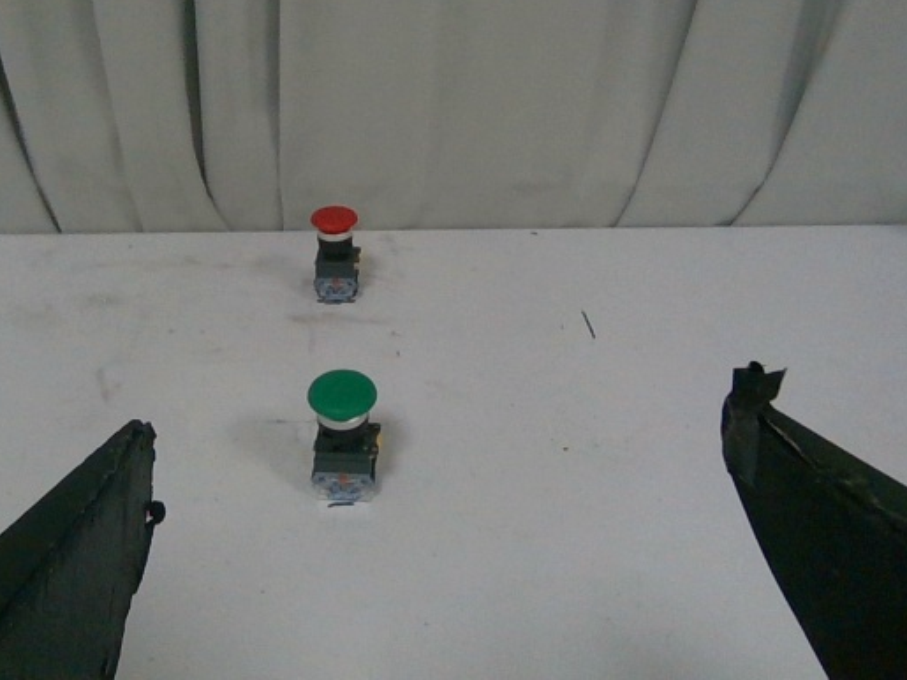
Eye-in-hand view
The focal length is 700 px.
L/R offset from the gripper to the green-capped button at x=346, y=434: Left: 1.4 cm
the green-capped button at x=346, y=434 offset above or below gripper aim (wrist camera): Down: 20.4 cm
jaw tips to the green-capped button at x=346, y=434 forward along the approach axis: 21.3 cm
